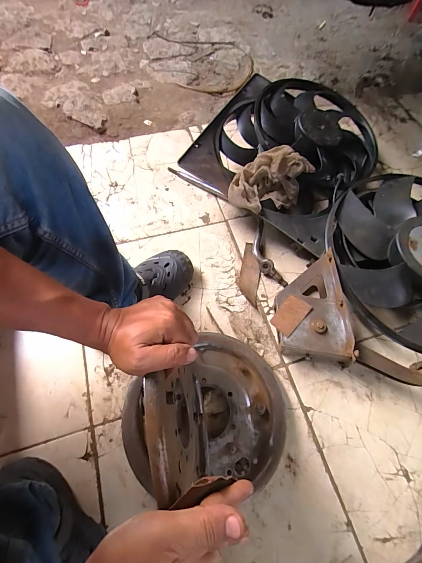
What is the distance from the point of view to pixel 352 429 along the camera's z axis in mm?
547

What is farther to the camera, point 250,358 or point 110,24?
point 110,24

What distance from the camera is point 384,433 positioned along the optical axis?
54.3cm

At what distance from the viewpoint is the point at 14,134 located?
256 mm

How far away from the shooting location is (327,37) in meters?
1.057

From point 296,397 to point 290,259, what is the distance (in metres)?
0.324

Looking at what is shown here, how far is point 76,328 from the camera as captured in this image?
10.99 inches

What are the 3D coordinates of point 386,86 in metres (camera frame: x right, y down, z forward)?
(0.575, -0.639, 0.929)

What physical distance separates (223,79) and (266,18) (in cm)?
34.7

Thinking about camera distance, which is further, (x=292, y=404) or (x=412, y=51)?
(x=412, y=51)

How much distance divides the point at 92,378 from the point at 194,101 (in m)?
0.896

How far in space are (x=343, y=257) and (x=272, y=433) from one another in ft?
1.373

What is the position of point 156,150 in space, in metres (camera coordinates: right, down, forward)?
(-0.164, -0.395, 0.851)

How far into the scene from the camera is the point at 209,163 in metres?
0.702

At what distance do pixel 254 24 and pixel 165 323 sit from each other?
1312mm

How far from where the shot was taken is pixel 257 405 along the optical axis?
0.536 meters

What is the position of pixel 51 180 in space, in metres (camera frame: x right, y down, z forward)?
(-0.172, -0.108, 0.304)

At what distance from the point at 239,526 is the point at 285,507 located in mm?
373

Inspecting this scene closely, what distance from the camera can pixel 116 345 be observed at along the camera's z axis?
11.23 inches

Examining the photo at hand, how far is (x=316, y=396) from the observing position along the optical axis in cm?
57.5

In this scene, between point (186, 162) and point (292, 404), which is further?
point (186, 162)

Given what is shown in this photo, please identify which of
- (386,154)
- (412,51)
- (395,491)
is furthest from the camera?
(412,51)

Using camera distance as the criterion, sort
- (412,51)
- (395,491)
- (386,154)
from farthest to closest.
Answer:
(412,51) > (386,154) > (395,491)
